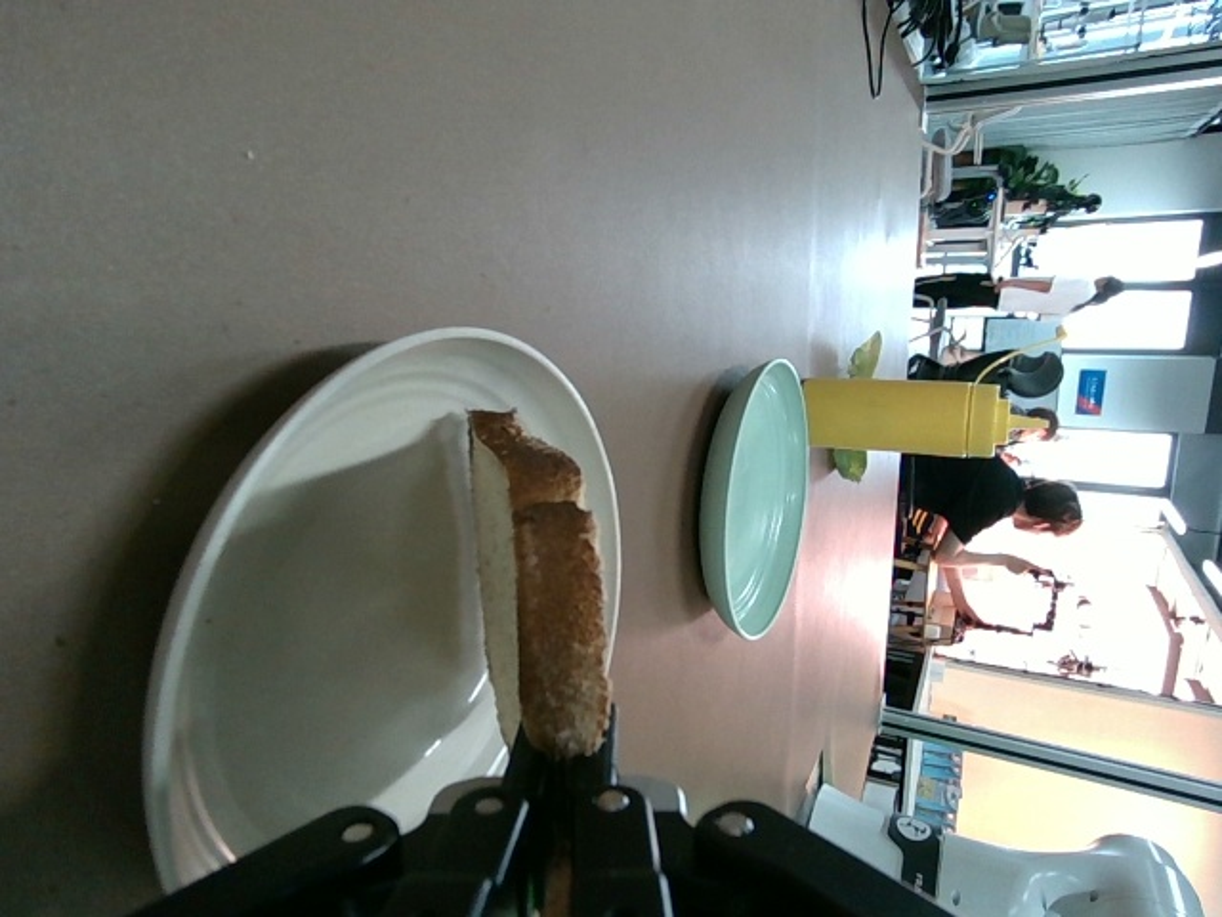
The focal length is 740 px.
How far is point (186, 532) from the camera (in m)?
0.17
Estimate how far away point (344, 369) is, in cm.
18.5
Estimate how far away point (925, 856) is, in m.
0.80
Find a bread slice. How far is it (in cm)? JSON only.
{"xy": [537, 535], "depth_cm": 14.3}
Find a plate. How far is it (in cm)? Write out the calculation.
Pixel: (319, 673)
Opposite edges: (156, 862), (571, 385)
Apparent span = √((571 - 156)² + (862 - 385)²) = 632 px
Actual span ≈ 18.0 cm
Distance from the camera = focal length · actual span / apparent span = 740 · 18.0 / 632 = 21.1 cm
